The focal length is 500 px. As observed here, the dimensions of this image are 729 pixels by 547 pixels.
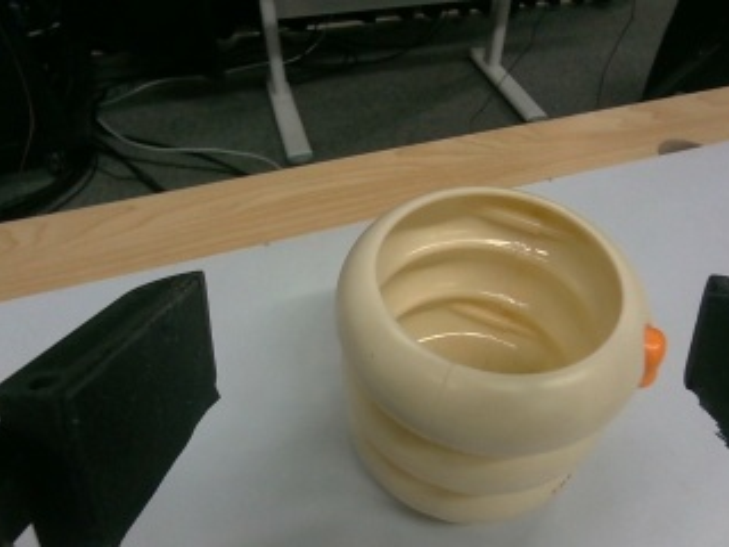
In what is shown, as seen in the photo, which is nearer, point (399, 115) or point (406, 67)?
point (399, 115)

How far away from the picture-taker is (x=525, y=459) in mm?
148

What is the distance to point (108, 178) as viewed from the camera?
4.620 ft

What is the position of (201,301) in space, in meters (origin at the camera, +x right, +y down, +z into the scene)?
(-0.028, 0.005, 0.089)

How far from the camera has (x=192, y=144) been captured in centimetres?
152.3

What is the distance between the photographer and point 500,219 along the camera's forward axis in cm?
18.9

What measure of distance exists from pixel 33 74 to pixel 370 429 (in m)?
1.319

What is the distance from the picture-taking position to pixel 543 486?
171mm

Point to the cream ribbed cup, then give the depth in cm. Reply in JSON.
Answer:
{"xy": [490, 356], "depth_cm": 21.3}

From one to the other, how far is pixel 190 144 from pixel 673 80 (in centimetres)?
141.3

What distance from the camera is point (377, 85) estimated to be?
1.732 meters

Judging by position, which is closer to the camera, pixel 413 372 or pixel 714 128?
pixel 413 372

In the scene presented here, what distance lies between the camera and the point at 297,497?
0.676 feet

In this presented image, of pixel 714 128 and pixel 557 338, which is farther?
pixel 714 128

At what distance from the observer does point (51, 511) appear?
6.3cm

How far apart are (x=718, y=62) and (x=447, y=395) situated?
5.194 ft

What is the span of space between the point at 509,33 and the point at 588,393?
7.287 feet

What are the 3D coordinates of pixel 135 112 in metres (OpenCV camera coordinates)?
(-0.727, -0.514, 1.637)
